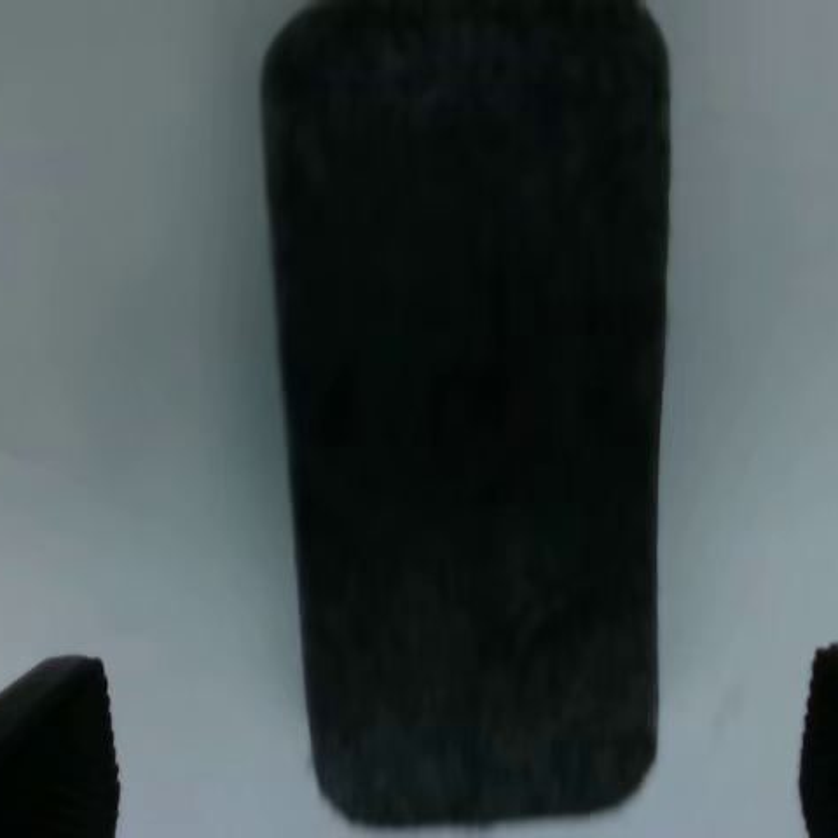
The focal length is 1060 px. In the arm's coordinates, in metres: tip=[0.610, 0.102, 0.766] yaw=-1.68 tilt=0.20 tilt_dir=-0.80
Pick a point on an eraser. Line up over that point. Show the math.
Eraser: pixel (467, 402)
Spot straight below the gripper: (430, 591)
Gap right in the image: about 0.005 m
Gap up in the image: about 0.028 m
Image right, in the arm's axes = (cos(yaw), sin(yaw)) = (cos(-1.68), sin(-1.68)) = (-0.109, -0.994)
Image up, in the arm's axes = (-sin(yaw), cos(yaw)) = (0.994, -0.109)
Move = gap right * image right + gap up * image up = 0.005 * (-0.109, -0.994) + 0.028 * (0.994, -0.109) = (0.027, -0.008) m
New position = tip + move = (0.610, 0.102) + (0.027, -0.008) = (0.637, 0.094) m
Distance to move = sqrt(0.027^2 + (-0.008)^2) = 0.028 m
Lined up before moving (within 0.02 m)? 0.028 >= 0.02, so no
